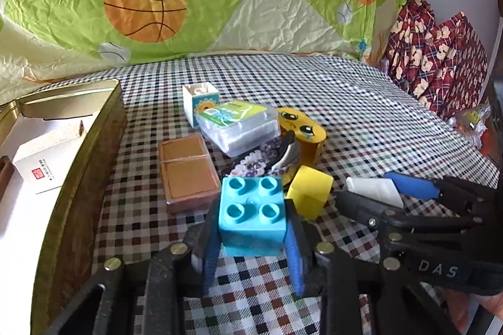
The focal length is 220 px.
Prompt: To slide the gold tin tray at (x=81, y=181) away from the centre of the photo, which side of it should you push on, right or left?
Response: right

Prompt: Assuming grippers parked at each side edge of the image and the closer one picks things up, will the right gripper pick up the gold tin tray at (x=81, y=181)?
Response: no

